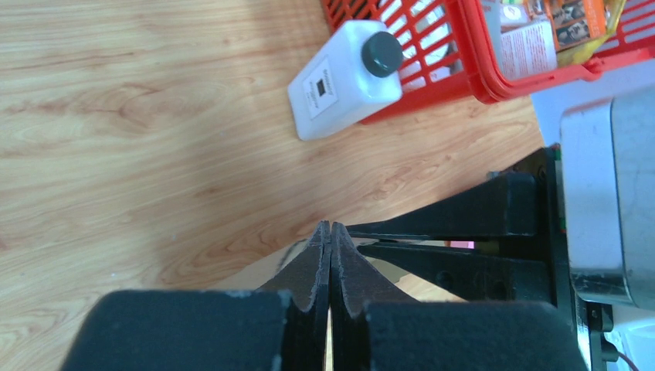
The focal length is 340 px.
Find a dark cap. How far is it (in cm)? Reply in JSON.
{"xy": [381, 49], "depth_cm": 27.4}
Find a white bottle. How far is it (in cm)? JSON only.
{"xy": [344, 86], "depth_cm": 30.2}
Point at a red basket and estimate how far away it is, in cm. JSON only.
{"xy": [478, 81], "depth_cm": 25.4}
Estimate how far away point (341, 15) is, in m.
0.420
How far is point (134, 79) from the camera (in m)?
0.350
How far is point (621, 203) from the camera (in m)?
0.065
